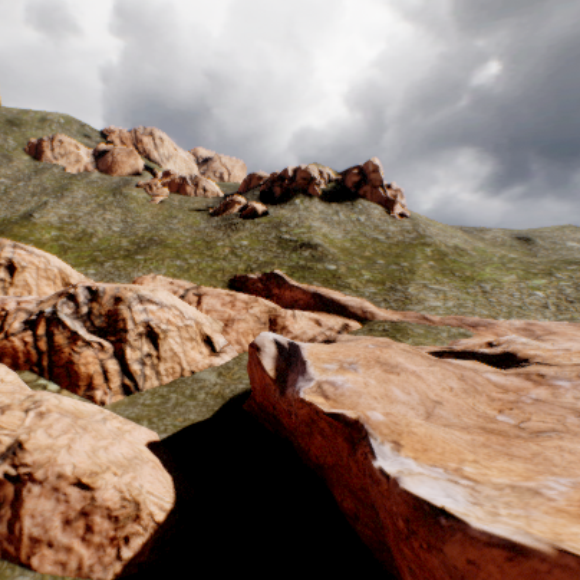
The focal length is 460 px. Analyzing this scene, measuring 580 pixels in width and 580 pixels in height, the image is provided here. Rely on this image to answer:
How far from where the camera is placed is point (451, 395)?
18.9 metres

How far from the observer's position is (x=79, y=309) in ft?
98.5

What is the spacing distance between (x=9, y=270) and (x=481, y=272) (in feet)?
160

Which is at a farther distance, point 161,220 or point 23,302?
point 161,220

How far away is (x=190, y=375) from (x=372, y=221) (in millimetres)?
49957

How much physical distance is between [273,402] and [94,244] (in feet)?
159

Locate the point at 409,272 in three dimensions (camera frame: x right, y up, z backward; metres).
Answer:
(12.85, 1.60, -53.89)

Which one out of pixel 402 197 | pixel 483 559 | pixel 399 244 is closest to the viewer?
pixel 483 559

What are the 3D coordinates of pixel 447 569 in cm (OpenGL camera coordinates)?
(309, -556, -894)

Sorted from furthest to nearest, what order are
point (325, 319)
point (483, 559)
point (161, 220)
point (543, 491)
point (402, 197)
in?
point (402, 197) > point (161, 220) > point (325, 319) > point (543, 491) > point (483, 559)

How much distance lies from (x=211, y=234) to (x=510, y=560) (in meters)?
62.6

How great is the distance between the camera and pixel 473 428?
16550mm

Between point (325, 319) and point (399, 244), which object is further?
point (399, 244)

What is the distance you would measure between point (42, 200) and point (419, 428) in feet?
252

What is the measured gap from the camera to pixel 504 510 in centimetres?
985

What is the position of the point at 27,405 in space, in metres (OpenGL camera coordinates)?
(-13.03, -5.70, -20.76)

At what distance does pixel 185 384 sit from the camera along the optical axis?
1174 inches

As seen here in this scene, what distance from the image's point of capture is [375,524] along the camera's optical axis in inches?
600

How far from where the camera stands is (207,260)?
57.3 m

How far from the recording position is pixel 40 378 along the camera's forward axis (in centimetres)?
2671

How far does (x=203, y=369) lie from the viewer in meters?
31.9

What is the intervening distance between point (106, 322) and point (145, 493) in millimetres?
15488

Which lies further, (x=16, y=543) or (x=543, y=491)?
(x=16, y=543)
